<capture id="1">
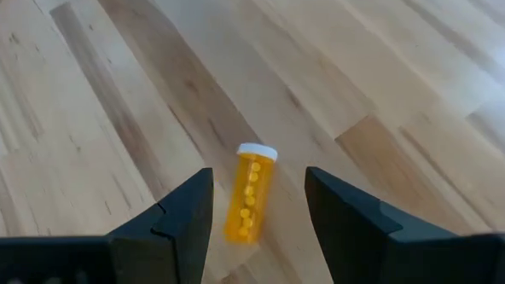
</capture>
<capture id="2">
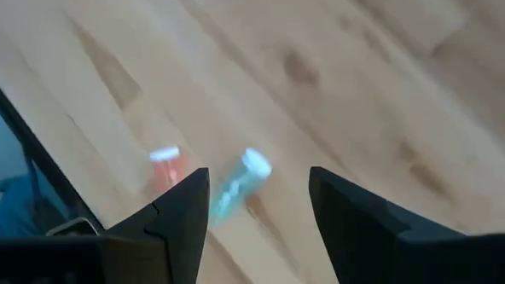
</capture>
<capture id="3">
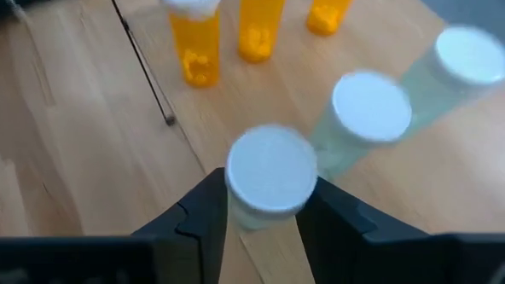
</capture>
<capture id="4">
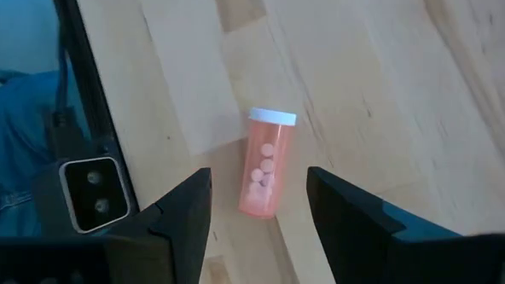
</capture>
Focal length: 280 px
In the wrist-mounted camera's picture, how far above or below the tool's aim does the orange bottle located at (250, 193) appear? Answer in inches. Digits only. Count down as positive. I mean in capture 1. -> 1.9
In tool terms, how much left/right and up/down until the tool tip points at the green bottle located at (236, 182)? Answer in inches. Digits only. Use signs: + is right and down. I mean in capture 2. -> [-0.5, 2.9]
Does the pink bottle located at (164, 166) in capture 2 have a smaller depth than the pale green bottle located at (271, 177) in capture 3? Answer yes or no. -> no
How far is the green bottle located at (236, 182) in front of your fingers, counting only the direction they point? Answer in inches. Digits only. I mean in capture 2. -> 4.7
